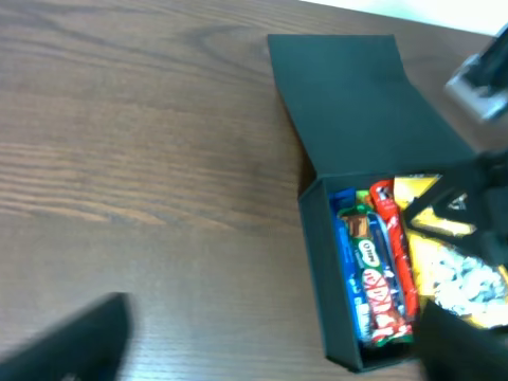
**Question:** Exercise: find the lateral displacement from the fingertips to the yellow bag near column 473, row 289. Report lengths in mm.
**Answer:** right: 202 millimeters

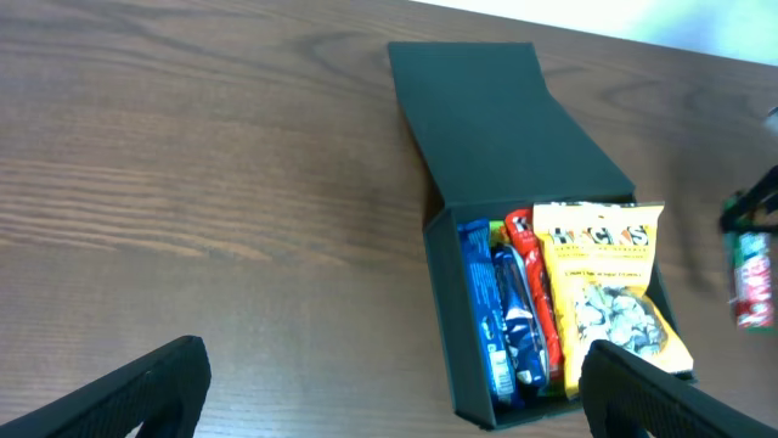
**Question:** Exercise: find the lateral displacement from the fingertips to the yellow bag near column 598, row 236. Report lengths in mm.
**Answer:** right: 191 millimeters

